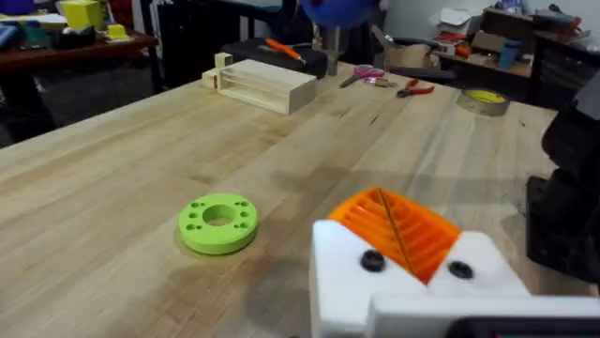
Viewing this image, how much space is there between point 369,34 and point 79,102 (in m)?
1.317

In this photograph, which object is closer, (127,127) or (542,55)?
(127,127)

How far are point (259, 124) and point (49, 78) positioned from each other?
123.2cm

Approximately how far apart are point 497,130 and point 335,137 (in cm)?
34.4

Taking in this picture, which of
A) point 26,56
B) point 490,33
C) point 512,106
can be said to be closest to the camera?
point 512,106

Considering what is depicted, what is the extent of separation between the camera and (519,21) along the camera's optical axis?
178.2cm

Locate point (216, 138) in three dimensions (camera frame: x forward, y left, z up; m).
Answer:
(0.579, 0.138, 0.058)

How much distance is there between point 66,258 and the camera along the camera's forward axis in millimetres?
348

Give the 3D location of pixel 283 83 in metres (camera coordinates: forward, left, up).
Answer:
(0.683, 0.028, 0.179)

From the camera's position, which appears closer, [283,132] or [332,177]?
[332,177]

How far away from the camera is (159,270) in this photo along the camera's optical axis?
0.344 m

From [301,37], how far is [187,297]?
1579 mm

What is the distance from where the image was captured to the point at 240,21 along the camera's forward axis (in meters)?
2.568

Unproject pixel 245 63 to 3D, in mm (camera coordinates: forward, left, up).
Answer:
(763, 117, 244)

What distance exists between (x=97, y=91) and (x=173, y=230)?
1.525 m

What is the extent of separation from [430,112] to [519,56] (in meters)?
1.538

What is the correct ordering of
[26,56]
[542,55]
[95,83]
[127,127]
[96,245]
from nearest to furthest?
[96,245] → [127,127] → [26,56] → [542,55] → [95,83]

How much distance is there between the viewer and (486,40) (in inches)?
73.35

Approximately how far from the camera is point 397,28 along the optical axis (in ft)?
8.241

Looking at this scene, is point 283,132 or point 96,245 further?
point 283,132

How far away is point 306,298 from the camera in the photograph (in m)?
0.330

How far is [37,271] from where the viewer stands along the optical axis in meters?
0.332

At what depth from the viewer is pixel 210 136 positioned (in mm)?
584
